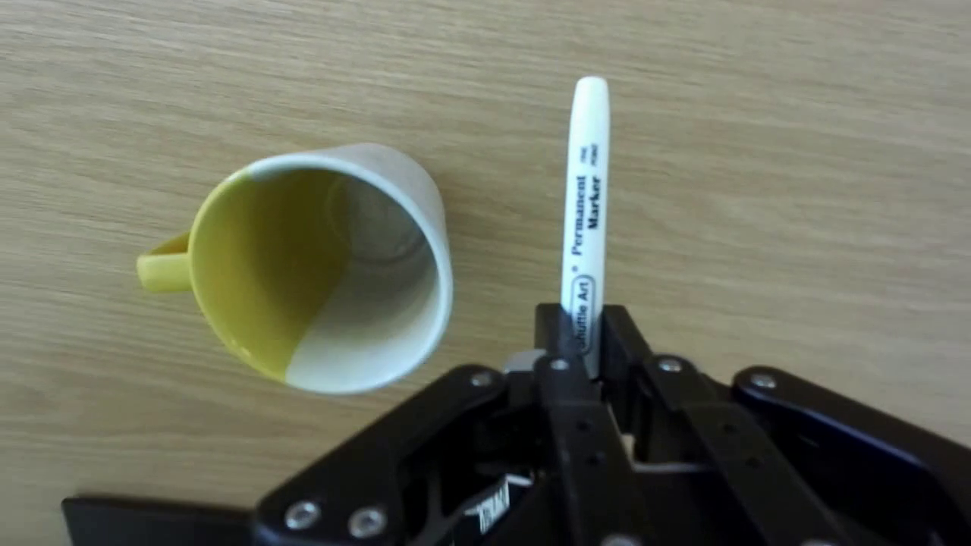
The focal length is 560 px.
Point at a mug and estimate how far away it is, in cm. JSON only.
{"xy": [296, 261], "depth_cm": 27.8}
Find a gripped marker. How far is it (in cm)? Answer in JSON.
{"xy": [585, 189], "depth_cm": 15.7}
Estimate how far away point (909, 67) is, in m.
0.255
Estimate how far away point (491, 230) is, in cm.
30.5
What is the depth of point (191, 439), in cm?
38.3
